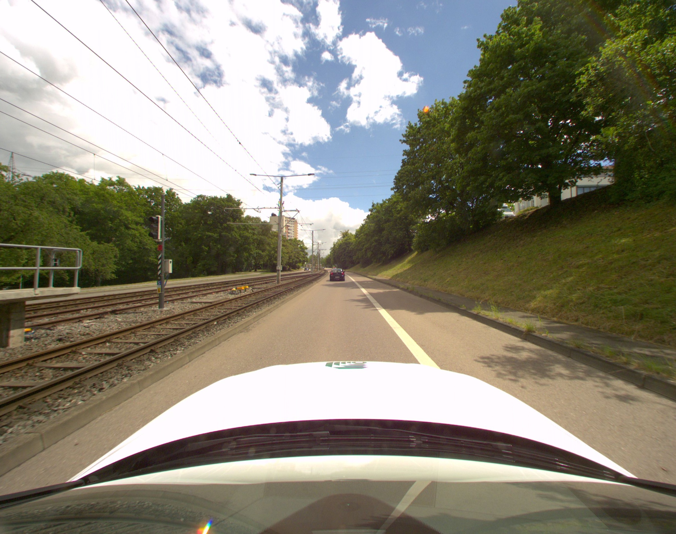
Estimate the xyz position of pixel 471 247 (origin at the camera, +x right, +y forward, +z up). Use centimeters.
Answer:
(1011, 1980, 137)

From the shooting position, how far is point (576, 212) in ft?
43.7

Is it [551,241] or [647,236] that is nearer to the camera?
[647,236]

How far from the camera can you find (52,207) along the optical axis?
22450 mm

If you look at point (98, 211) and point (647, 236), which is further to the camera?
point (98, 211)

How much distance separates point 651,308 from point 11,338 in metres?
13.2

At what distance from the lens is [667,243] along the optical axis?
6.43 m

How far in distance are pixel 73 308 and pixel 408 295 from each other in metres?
14.6

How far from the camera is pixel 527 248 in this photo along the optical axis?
40.2 ft

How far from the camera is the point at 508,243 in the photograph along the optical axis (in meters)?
15.1

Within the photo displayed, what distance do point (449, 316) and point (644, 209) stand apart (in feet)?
29.2

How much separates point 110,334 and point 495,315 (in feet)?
30.2

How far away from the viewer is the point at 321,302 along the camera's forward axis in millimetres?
11115

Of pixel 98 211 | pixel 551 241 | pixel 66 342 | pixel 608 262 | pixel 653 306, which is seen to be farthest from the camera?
pixel 98 211

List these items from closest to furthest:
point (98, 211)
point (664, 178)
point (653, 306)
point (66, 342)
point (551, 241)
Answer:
point (653, 306) → point (66, 342) → point (664, 178) → point (551, 241) → point (98, 211)

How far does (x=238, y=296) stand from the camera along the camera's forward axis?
14.1 metres

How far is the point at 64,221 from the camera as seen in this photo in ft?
70.0

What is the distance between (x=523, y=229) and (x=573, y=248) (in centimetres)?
759

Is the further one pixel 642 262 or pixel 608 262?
pixel 608 262

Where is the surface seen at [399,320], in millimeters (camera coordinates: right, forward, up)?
(1632, 7253, -1541)

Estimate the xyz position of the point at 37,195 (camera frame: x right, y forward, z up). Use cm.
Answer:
(-2388, 1981, 539)

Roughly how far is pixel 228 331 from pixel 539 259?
37.0 feet

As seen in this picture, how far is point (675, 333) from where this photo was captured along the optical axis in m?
4.12
